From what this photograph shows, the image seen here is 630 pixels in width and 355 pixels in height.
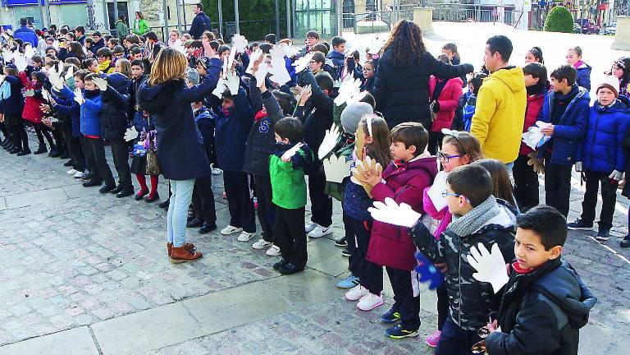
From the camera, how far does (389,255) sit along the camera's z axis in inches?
159

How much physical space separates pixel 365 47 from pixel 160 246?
191 inches

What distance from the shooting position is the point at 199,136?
19.0 ft

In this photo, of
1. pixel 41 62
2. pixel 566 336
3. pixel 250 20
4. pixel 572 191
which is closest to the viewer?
pixel 566 336

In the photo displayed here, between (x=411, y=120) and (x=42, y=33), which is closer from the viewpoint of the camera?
(x=411, y=120)

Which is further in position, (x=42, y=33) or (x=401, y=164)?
(x=42, y=33)

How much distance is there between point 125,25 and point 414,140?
1888cm

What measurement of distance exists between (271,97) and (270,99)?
0.11ft

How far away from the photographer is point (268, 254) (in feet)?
19.0

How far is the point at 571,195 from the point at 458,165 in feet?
13.7

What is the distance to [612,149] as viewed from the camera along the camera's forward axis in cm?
564

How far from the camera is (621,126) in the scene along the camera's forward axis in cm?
556

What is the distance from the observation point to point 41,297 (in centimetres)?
513

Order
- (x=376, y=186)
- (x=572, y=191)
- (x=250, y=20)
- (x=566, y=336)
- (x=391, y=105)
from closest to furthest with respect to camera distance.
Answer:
(x=566, y=336) < (x=376, y=186) < (x=391, y=105) < (x=572, y=191) < (x=250, y=20)

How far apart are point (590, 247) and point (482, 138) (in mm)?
1619

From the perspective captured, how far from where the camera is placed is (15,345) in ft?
14.4

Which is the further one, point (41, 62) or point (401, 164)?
point (41, 62)

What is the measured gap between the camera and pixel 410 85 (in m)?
5.87

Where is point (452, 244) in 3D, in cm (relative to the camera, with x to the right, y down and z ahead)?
(72, 35, 318)

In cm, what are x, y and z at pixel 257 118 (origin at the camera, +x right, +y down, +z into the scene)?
(-53, -55, 566)

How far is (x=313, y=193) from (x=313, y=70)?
183cm

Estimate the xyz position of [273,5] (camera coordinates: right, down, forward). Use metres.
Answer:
(-1.72, -7.14, 25.06)

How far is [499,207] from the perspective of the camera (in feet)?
10.3
